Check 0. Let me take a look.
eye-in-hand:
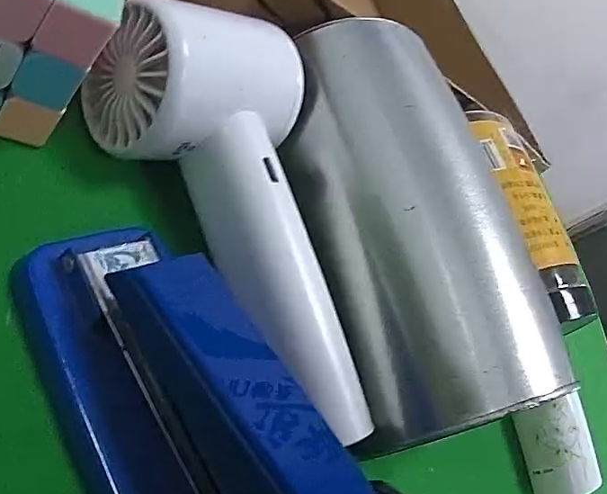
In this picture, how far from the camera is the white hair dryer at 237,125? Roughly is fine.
19 cm
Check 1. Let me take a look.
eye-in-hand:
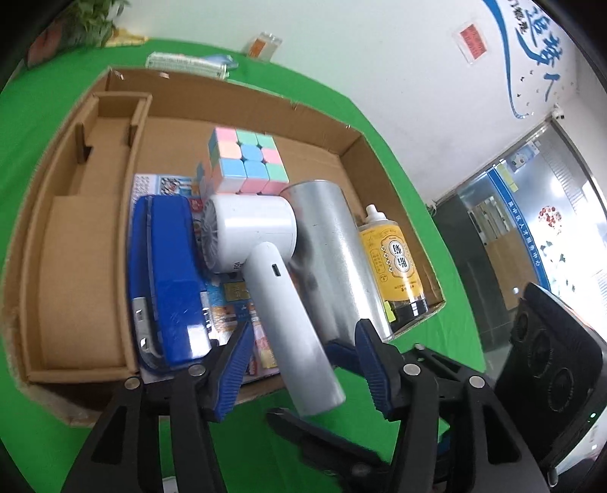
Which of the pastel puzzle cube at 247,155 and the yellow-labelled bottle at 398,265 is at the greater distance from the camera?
the yellow-labelled bottle
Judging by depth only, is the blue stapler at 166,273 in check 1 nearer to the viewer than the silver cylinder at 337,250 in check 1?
yes
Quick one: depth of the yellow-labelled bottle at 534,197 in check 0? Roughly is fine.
27 cm
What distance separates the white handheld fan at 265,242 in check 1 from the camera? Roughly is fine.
15 cm
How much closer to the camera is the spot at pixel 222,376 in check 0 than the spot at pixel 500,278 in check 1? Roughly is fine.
168 cm
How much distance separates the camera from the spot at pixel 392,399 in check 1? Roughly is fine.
6 cm
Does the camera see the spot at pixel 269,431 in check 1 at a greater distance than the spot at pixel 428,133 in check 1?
no
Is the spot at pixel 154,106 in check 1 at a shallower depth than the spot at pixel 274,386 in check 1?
no
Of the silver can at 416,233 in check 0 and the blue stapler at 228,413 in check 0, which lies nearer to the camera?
the blue stapler
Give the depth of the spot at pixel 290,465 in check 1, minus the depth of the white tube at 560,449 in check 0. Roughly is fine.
-14 cm
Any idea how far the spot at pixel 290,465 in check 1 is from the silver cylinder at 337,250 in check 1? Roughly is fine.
20 cm
